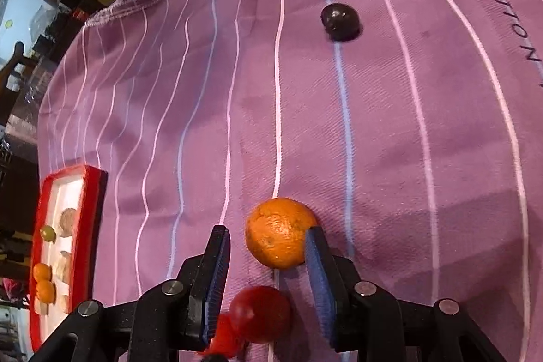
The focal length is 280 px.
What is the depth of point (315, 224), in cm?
13.2
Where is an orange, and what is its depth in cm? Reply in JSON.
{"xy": [277, 226], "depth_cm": 12.9}
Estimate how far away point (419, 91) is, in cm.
13.8
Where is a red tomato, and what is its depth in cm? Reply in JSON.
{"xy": [259, 311], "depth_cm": 12.0}
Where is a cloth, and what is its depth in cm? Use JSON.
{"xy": [459, 147], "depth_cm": 11.5}
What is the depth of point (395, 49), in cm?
15.4
